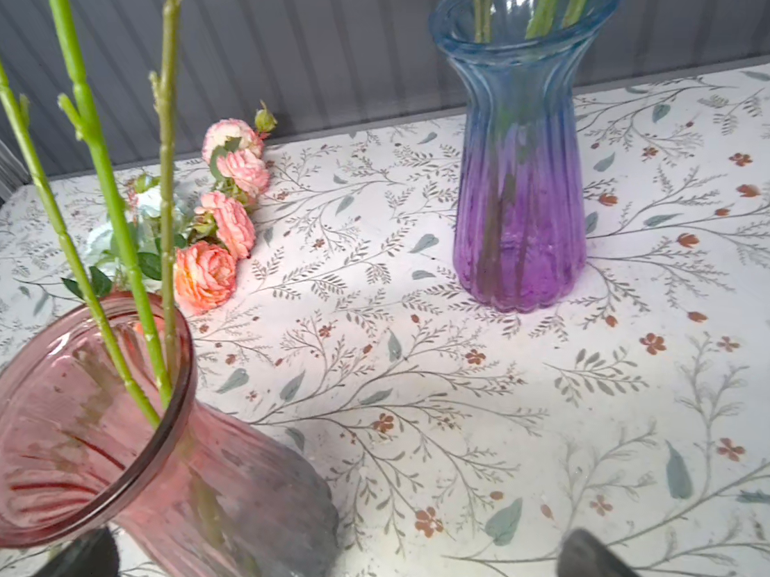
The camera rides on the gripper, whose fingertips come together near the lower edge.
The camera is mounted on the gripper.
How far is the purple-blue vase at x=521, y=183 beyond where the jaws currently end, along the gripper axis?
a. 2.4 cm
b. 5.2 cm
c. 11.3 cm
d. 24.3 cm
d
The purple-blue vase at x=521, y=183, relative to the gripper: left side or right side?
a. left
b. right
b
